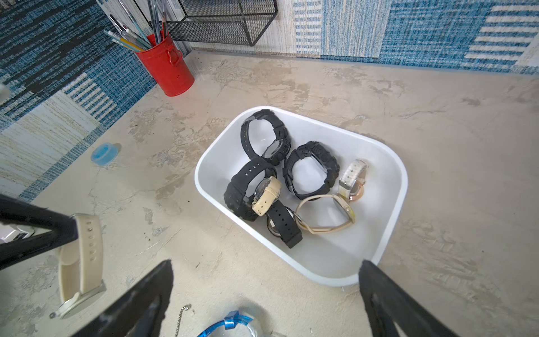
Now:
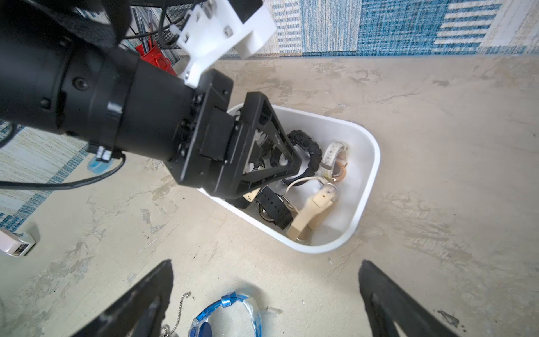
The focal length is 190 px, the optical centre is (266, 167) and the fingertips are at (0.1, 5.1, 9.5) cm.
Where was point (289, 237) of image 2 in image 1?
[296, 258]
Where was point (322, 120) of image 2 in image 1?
[343, 134]
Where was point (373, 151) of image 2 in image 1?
[399, 174]
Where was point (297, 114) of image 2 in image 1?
[314, 124]
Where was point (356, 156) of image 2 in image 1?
[378, 176]
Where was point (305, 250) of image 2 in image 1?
[313, 277]
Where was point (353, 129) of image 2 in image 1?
[377, 147]
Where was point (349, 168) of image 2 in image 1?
[368, 188]
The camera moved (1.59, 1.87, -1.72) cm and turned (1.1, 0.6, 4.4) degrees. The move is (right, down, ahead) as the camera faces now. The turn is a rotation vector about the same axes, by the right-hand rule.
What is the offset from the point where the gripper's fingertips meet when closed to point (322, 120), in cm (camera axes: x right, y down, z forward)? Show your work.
Same point in image 1: (343, 134)
Lens distortion: small
With the camera's turn undone = (343, 134) rotated by (-1.1, -0.6, -4.4) degrees = (338, 132)
Disparity in x = 338 - 322 = 16 px
Pixels from centre = 338 - 266 = 72 px
Depth = (focal length * move right - pixels from centre * move ahead) / disparity = (190 * 1.59 - 72 * (-1.72)) / 16 = (302.1 - (-123.84)) / 16 = 425.94 / 16 = 26.6 cm
Right of the camera ≈ 8.0 cm
Down from the camera ≈ -6.2 cm
From the fingertips = (right, down, depth) - fingertips = (8.0, -6.2, 26.6) - (0.1, 5.1, 9.5) = (7.9, -11.3, 17.1) cm
Between the fingers? no
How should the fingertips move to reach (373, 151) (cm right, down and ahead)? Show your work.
Same point in image 1: (399, 174)
Lens distortion: small
With the camera's turn undone = (399, 174) rotated by (-1.1, -0.6, -4.4) degrees = (396, 168)
Disparity in x = 396 - 373 = 23 px
Pixels from centre = 396 - 266 = 130 px
Depth = (focal length * move right - pixels from centre * move ahead) / disparity = (190 * 1.59 - 130 * (-1.72)) / 23 = (302.1 - (-223.6)) / 23 = 525.7 / 23 = 22.9 cm
Right of the camera ≈ 13.0 cm
Down from the camera ≈ -1.8 cm
From the fingertips = (right, down, depth) - fingertips = (13.0, -1.8, 22.9) - (0.1, 5.1, 9.5) = (12.9, -6.9, 13.4) cm
Between the fingers? no
